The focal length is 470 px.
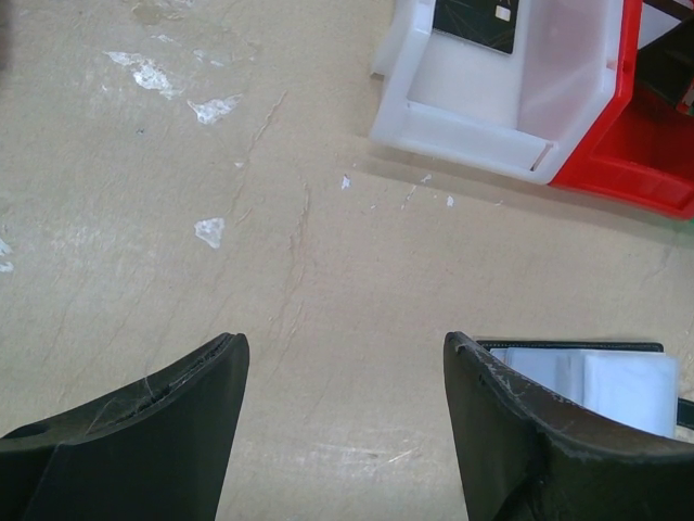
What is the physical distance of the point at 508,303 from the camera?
311 millimetres

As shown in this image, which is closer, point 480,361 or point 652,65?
point 480,361

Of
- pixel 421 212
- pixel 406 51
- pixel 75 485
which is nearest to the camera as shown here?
pixel 75 485

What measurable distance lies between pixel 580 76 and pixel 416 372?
0.201 m

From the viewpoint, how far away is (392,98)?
25.0 cm

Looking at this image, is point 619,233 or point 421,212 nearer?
point 421,212

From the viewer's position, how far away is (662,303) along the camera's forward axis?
1.126 ft

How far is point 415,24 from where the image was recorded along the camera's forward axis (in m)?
0.221

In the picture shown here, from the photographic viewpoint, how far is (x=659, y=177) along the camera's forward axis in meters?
0.291

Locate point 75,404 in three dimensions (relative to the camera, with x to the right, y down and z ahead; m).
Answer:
(-0.141, 0.075, 0.246)

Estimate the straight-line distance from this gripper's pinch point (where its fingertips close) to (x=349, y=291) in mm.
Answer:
137

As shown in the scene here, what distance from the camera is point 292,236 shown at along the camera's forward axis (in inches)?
10.93

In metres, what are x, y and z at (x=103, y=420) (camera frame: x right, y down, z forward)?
(-0.040, 0.026, 0.078)

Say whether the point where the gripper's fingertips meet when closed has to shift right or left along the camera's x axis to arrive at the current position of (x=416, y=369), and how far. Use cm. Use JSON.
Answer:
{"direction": "right", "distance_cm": 4.5}

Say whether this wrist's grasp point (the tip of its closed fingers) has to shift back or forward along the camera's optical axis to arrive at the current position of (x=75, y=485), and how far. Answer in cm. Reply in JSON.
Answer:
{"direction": "back", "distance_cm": 8.7}

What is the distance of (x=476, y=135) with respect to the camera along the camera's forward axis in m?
0.268

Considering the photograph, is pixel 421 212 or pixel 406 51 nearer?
pixel 406 51

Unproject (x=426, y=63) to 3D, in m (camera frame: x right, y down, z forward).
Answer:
(0.052, -0.129, 0.303)

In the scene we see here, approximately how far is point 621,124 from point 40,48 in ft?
1.240

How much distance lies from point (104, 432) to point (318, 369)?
0.211m

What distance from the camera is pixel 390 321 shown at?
0.951ft

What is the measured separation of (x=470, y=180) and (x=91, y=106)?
228 mm

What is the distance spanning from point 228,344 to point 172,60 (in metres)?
0.206

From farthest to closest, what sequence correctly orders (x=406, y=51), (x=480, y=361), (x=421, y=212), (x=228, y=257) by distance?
(x=421, y=212)
(x=228, y=257)
(x=406, y=51)
(x=480, y=361)

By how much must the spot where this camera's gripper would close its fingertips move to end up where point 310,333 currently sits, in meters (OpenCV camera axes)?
(-0.020, 0.017, 0.129)

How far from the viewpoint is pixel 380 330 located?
0.945 ft
